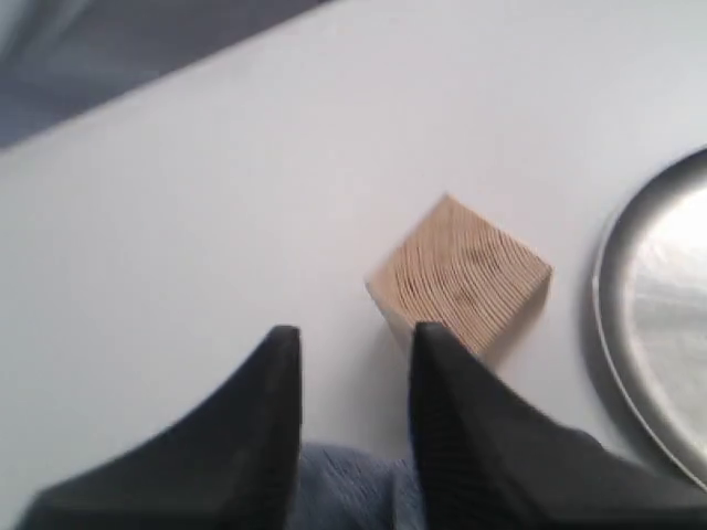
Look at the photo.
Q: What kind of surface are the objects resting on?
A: They are resting on a plain, smooth white surface that looks like a tabletop.
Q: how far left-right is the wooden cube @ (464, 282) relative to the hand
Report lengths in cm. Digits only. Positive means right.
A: 6.5
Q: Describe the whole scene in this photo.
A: A light brown wooden block sits on a plain white surface, with part of a round, silvery metal dish at the right edge. Two dark gripper fingers reach in from the bottom, and a dark bluish-grey, fabric-like item lies near them. The upper left corner shows a blurry grey area beyond the edge of the surface.
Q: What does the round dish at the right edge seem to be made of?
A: It seems to be made of shiny, silvery metal.
